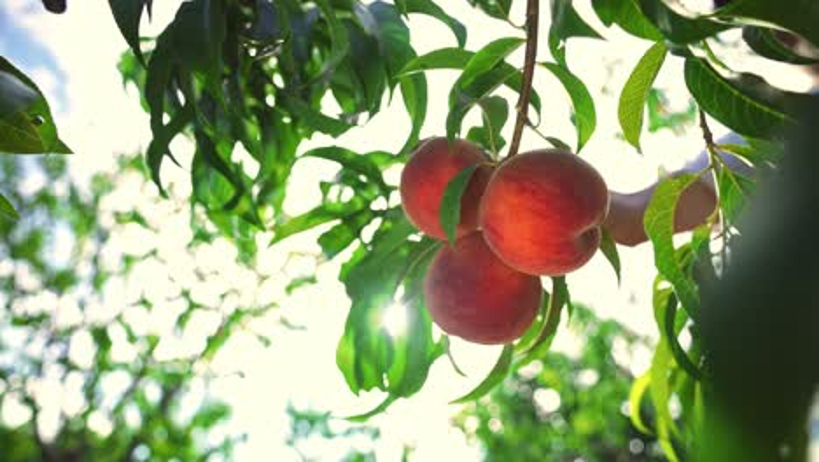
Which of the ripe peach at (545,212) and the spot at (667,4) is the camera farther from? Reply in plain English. The ripe peach at (545,212) is further away.
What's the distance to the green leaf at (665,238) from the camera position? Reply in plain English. I'd say 73.1 cm.
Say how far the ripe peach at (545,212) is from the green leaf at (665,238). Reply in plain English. I'd say 7.1 cm.
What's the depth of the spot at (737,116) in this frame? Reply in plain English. The depth is 66.3 cm.
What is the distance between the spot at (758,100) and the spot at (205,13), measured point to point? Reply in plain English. My estimate is 31.0 cm.
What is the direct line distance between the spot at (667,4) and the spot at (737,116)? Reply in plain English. Estimated: 11.8 cm.
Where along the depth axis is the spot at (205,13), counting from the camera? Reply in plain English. It's roughly 72.4 cm from the lens.
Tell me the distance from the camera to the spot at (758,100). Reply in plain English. 64.8 cm or so.
